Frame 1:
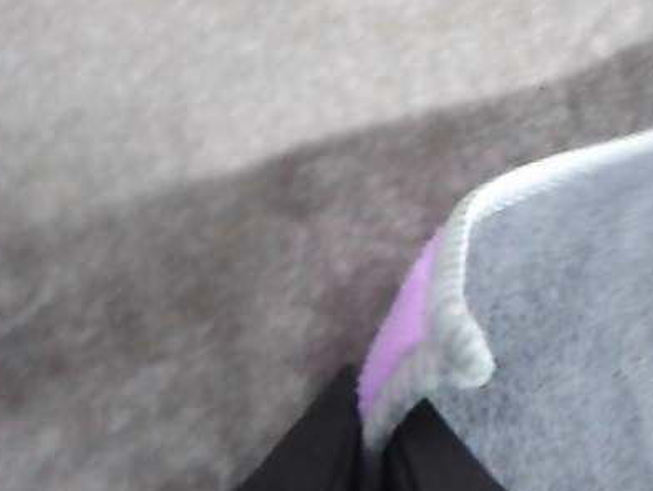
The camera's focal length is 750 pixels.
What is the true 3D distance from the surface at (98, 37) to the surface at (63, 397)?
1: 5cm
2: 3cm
1
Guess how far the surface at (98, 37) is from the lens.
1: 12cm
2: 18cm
1
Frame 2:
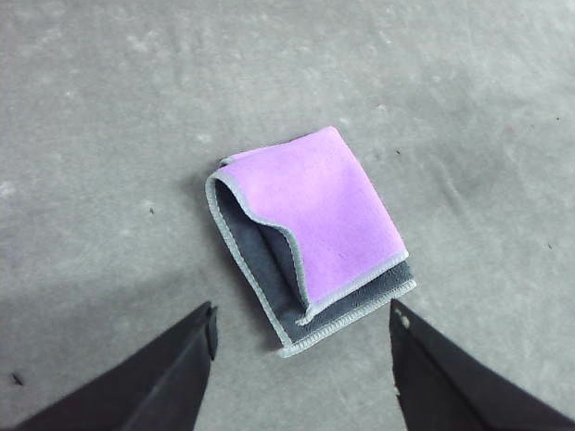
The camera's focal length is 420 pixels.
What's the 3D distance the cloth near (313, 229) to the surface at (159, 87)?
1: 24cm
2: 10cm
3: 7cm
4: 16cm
4
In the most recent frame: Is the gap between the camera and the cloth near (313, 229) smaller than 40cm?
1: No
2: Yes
2
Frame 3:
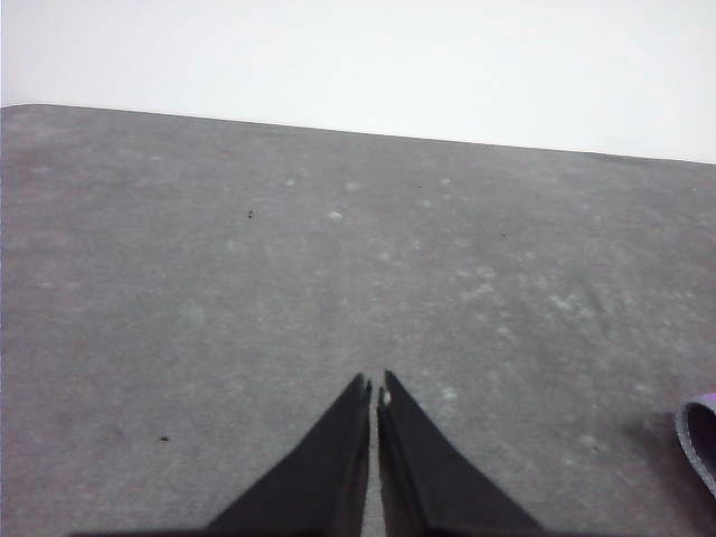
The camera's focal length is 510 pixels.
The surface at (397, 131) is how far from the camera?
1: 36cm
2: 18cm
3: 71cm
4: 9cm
3
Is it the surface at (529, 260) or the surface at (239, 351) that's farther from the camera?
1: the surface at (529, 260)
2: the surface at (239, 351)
1
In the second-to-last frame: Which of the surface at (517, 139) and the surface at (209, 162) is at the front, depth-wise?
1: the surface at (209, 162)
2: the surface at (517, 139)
1
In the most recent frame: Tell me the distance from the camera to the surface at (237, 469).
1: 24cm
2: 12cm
1
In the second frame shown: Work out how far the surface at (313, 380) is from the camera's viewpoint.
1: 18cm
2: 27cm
2
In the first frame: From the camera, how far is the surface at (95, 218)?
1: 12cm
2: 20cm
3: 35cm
1
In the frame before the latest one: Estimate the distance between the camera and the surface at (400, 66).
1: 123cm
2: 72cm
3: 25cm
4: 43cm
4
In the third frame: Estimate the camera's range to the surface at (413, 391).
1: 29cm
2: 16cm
1
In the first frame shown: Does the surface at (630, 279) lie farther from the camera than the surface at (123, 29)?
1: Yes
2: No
1
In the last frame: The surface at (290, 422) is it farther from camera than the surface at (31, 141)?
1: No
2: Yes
1
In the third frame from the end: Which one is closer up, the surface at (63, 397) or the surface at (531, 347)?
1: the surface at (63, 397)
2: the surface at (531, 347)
1
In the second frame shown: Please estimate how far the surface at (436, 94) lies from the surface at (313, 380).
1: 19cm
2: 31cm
2
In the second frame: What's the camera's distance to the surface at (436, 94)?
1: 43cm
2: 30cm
1
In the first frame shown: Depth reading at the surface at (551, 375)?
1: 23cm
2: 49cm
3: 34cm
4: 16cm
4
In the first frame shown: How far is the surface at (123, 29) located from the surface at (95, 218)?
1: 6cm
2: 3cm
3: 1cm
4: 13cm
2
